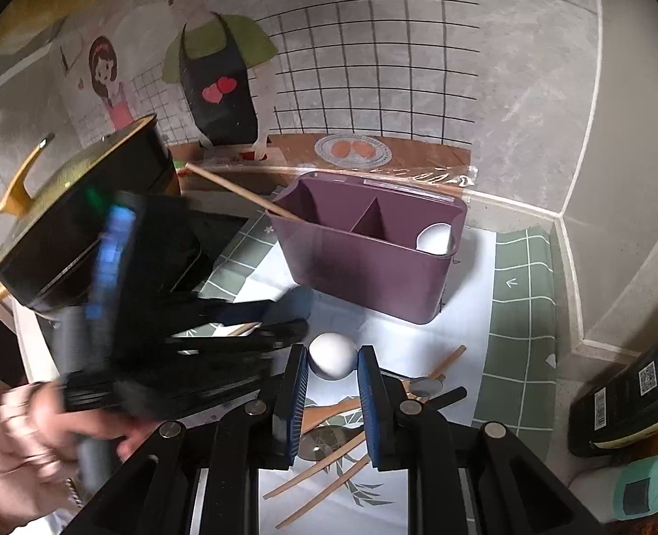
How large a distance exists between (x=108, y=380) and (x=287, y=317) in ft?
0.490

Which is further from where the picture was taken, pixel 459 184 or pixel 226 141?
pixel 226 141

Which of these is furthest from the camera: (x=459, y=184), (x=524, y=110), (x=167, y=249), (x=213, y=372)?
(x=459, y=184)

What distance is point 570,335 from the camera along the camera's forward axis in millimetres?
195

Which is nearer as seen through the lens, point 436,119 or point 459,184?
point 436,119

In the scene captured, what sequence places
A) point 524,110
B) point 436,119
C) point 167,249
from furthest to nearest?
point 436,119 > point 524,110 > point 167,249

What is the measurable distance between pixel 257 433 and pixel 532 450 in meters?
0.254

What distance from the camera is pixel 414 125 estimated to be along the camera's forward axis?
0.318 metres

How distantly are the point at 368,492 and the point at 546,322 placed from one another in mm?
246

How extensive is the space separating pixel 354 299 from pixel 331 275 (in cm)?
3.9

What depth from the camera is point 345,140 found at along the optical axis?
0.378m

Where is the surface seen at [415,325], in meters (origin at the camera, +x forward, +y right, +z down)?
(0.289, 0.093, 0.061)

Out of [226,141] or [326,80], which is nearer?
[326,80]

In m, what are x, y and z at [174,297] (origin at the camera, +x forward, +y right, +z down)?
(0.201, -0.123, 0.022)

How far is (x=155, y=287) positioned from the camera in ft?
0.346

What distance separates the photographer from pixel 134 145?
0.220 meters

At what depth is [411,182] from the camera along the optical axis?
0.375m

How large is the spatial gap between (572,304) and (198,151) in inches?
26.23

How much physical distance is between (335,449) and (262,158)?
449mm

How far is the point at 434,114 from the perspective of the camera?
29.4cm

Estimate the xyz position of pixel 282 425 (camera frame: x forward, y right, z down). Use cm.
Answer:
(7.0, -1.3, 4.4)

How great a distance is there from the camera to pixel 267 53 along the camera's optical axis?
0.308 metres

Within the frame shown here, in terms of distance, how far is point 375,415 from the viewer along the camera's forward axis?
0.074 m
